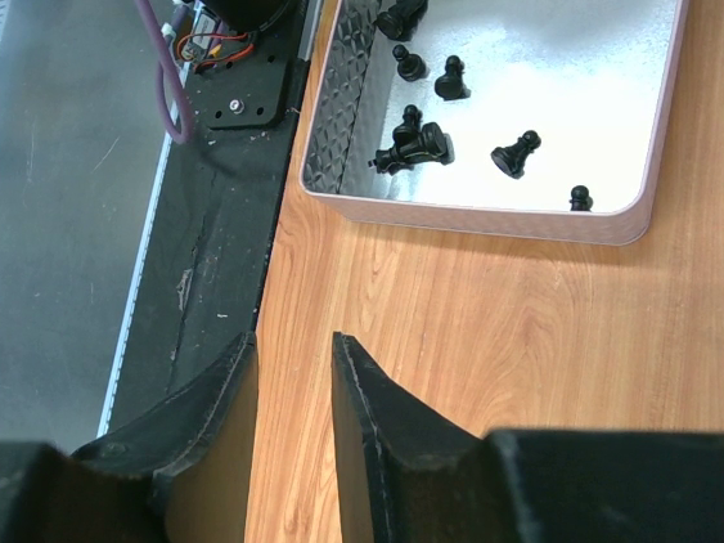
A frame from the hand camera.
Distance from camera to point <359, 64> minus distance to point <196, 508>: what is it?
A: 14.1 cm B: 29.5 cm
B
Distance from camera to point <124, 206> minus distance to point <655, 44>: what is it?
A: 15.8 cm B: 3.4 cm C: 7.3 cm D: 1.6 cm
A
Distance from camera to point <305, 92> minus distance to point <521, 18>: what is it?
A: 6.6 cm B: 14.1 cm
A
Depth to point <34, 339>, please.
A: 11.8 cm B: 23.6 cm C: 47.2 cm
C
